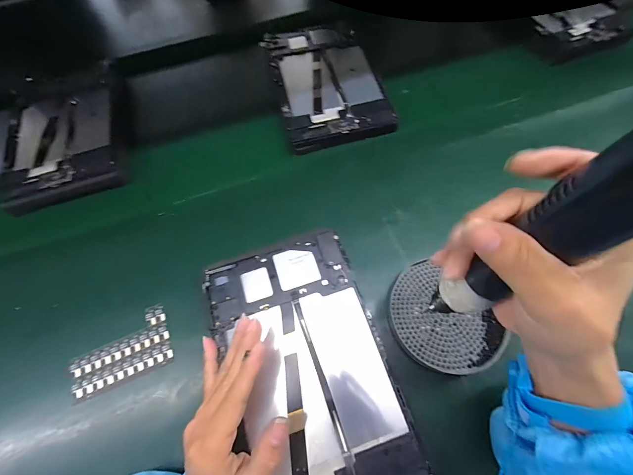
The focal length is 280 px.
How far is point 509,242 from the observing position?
138mm

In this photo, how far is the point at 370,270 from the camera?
31.7cm

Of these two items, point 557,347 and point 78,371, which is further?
point 78,371

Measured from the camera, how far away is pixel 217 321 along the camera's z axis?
0.278 m

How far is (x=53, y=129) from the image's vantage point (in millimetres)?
409

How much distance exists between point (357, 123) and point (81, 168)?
363 mm

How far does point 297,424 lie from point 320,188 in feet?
0.868

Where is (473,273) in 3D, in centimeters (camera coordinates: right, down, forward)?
(10.0, 2.3, 18.2)

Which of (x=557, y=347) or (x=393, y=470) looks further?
(x=393, y=470)

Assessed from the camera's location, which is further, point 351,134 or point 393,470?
point 351,134

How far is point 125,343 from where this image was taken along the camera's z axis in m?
0.298

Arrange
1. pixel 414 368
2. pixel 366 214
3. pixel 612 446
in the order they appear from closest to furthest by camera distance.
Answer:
1. pixel 612 446
2. pixel 414 368
3. pixel 366 214

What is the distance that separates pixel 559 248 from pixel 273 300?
22.7 centimetres

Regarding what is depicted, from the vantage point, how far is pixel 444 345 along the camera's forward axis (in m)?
0.283

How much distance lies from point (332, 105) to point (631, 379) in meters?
0.399

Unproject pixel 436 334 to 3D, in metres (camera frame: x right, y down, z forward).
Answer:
(0.122, 0.098, 0.288)

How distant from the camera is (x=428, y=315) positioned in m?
0.294

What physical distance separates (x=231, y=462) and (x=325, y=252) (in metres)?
0.190

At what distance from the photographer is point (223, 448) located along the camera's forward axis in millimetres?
194

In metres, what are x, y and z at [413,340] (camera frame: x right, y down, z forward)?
(0.098, 0.103, 0.285)

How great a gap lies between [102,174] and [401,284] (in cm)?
40.3

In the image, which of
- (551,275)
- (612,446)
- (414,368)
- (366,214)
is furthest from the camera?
(366,214)

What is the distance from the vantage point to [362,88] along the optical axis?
0.413 m
